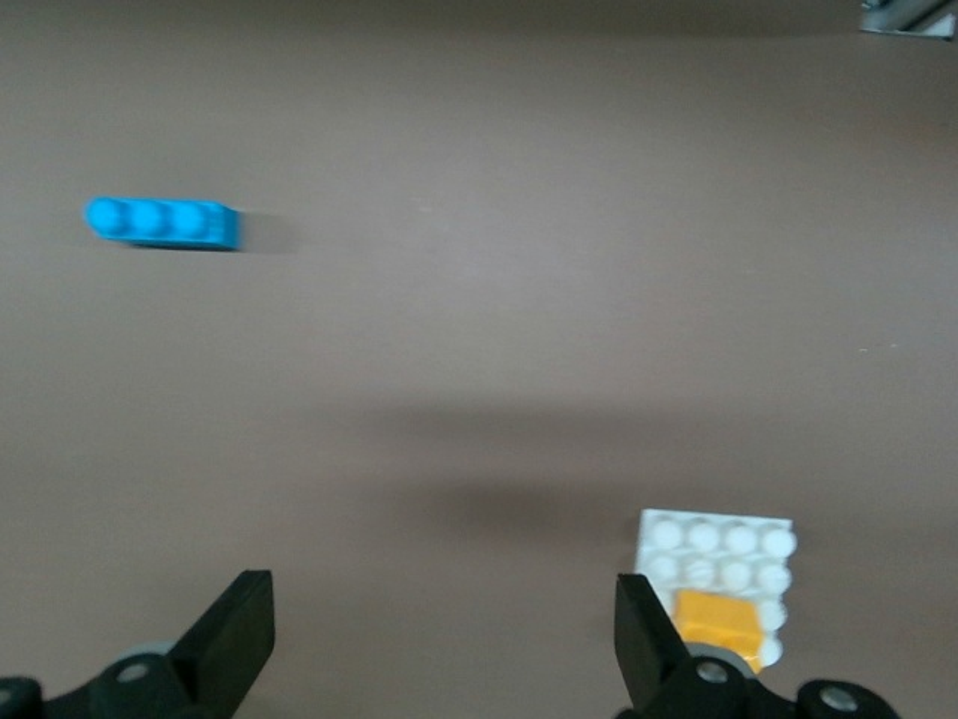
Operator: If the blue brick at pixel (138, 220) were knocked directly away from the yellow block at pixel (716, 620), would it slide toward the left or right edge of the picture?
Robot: Left.
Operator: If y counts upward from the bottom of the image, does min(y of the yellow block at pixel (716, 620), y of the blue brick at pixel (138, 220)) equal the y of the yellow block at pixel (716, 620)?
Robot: Yes.
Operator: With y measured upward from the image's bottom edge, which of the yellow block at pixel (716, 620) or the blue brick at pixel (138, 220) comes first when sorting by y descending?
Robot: The blue brick.
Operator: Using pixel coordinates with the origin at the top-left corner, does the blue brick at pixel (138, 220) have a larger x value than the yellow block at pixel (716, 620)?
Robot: No.
